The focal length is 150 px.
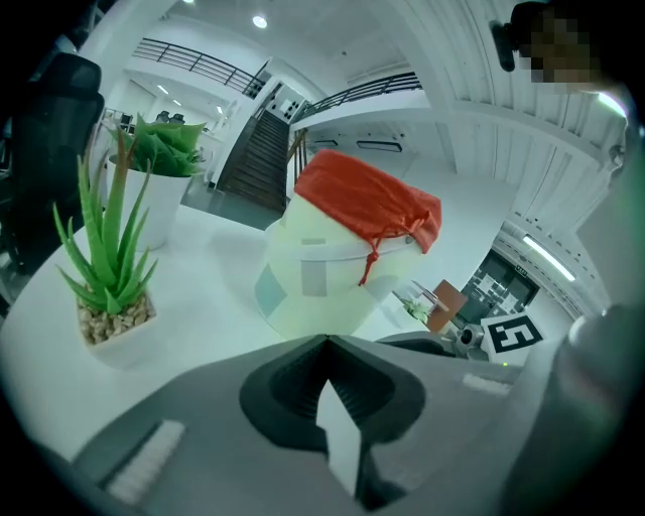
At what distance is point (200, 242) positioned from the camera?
202mm

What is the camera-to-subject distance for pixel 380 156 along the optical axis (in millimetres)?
2694

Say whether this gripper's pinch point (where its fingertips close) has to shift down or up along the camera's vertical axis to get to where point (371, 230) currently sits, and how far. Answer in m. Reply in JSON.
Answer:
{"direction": "up", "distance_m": 0.075}

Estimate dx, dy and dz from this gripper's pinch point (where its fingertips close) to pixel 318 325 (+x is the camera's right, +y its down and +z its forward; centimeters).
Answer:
(-1.4, 1.2, 3.5)

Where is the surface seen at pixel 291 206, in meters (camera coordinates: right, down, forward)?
(-0.033, -0.055, 0.148)

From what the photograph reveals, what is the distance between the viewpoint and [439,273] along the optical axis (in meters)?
1.942

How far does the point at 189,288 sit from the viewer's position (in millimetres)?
132

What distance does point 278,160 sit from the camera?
3.060 metres

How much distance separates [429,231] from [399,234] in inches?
1.42

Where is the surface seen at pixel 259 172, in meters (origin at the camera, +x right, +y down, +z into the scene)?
(-1.271, -1.712, 2.602)

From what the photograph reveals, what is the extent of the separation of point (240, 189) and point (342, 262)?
2.830m

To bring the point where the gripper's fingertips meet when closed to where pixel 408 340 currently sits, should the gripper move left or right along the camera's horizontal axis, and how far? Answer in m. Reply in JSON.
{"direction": "right", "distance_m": 0.103}

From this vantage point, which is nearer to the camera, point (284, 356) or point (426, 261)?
point (284, 356)

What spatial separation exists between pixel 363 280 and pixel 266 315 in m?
0.114

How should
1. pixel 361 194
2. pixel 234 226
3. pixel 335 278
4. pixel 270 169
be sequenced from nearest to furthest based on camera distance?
pixel 361 194 → pixel 335 278 → pixel 234 226 → pixel 270 169

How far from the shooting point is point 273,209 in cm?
273.1

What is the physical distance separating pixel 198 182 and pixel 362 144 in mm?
3003

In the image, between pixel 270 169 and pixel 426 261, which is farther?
pixel 270 169

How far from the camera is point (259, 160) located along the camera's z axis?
2633 mm

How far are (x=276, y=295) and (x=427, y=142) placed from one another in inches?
123.04

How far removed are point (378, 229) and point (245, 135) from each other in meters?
2.753

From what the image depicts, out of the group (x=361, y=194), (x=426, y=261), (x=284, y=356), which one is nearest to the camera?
(x=284, y=356)

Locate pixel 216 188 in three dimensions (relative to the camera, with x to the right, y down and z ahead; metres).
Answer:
(-1.659, -1.094, 1.915)

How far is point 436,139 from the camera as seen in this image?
165.3 cm

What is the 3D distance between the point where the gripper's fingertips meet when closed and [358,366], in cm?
4.0

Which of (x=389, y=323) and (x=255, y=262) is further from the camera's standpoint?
(x=389, y=323)

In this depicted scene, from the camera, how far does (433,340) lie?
0.518ft
